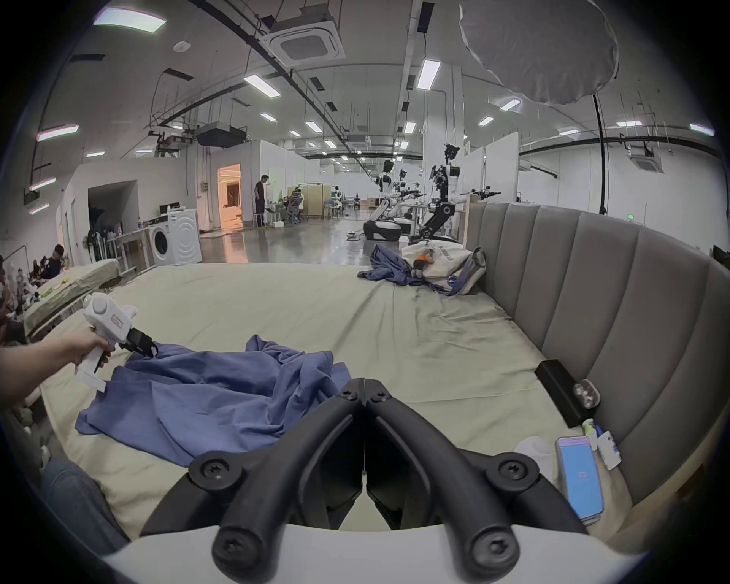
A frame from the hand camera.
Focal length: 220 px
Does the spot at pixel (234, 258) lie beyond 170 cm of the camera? Yes
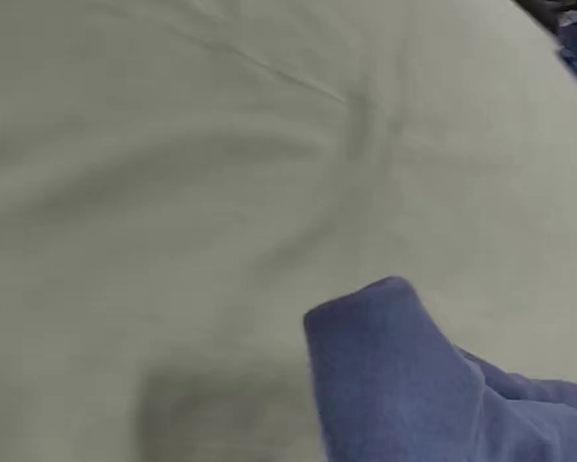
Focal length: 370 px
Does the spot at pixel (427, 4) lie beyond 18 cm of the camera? Yes
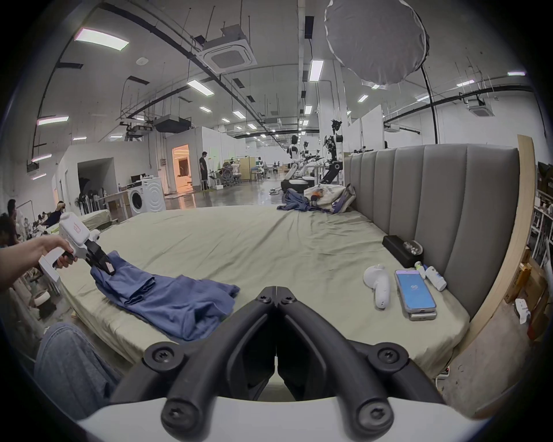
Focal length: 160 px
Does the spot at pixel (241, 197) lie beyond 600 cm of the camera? No
